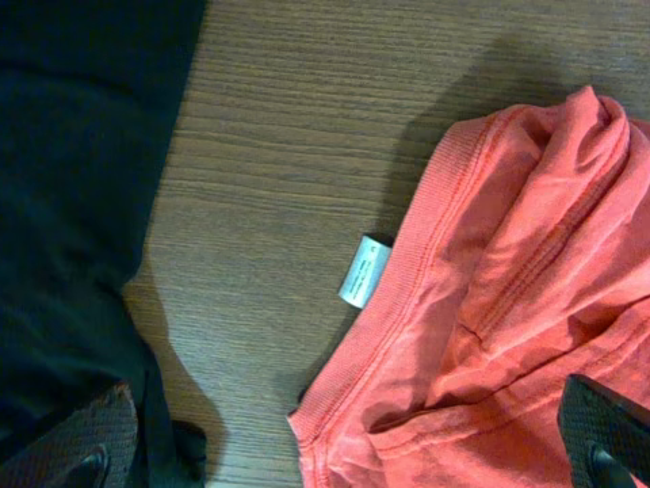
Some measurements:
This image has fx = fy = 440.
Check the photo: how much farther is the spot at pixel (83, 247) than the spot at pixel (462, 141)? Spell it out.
four centimetres
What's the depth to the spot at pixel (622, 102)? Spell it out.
eighteen centimetres
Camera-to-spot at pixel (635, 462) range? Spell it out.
seven centimetres
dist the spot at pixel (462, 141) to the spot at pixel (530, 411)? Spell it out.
thirteen centimetres
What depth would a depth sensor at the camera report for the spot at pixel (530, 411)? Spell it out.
twenty centimetres
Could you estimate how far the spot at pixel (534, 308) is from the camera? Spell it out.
eighteen centimetres
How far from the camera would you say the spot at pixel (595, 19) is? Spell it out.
eighteen centimetres
